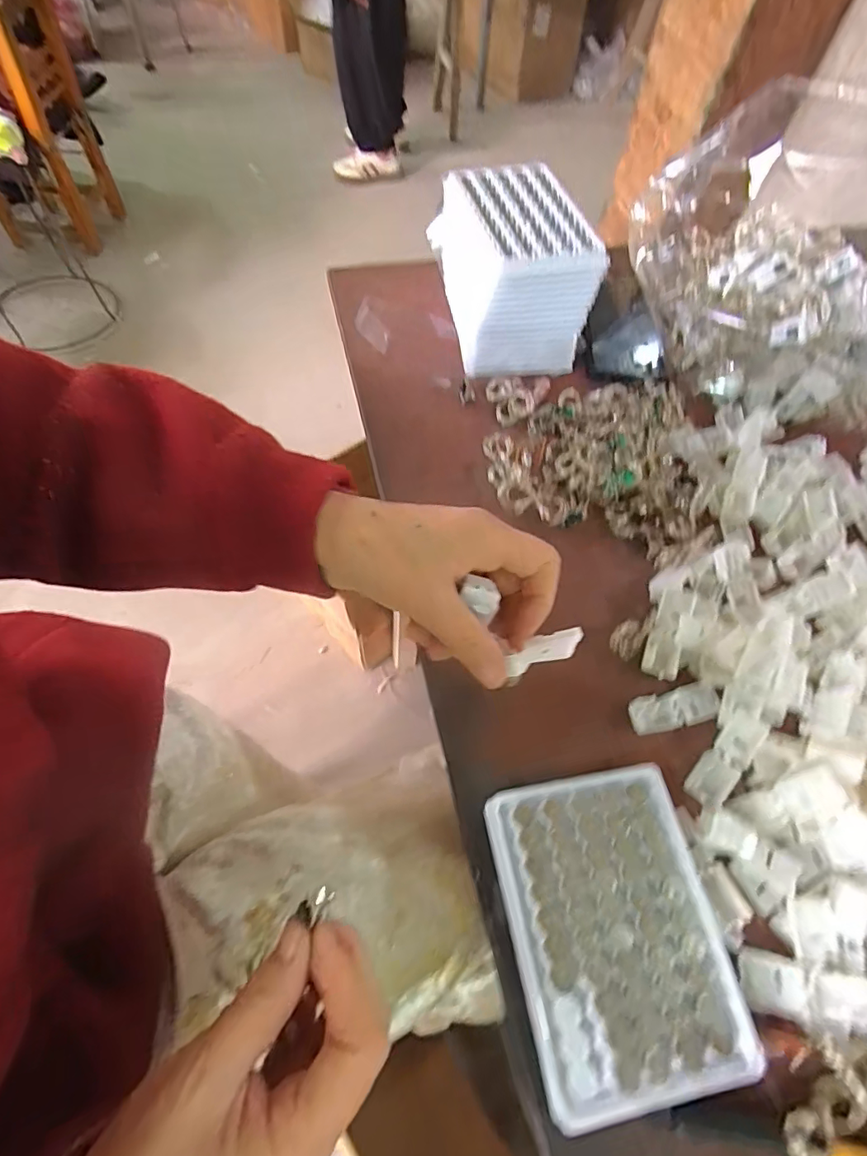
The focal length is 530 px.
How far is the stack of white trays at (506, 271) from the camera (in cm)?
44.7
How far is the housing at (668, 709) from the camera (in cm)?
31.9
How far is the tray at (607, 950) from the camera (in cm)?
26.1
